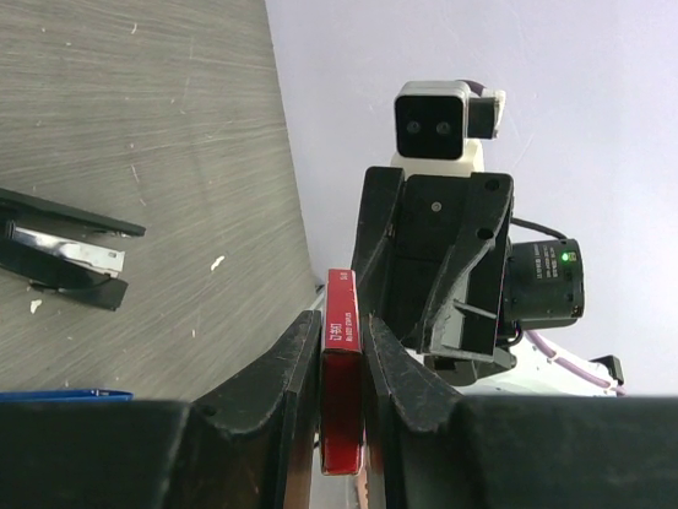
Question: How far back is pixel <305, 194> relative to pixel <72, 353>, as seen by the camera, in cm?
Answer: Pixel <305, 194> is farther by 49.2 cm.

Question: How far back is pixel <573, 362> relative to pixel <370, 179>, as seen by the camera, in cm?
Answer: Pixel <573, 362> is farther by 17.7 cm.

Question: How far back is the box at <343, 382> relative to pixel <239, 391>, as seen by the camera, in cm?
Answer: The box at <343, 382> is farther by 3.7 cm.

